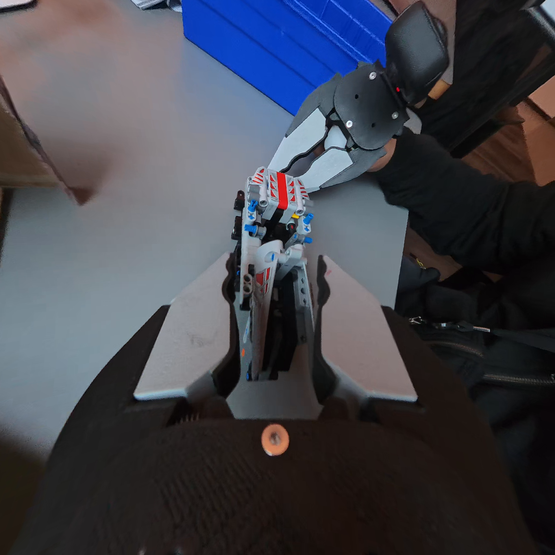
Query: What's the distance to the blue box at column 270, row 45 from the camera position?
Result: around 29.1 centimeters
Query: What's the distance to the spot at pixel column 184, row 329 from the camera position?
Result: around 8.2 centimeters
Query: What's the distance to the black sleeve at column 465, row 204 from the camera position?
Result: around 35.9 centimeters
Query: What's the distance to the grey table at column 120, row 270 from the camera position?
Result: around 19.1 centimeters
